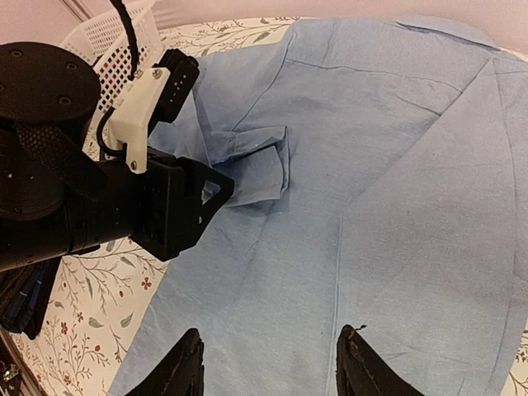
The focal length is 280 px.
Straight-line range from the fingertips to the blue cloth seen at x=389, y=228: 17.6 centimetres.
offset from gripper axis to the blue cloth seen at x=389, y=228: 10.9 centimetres right, then 3.6 centimetres down.
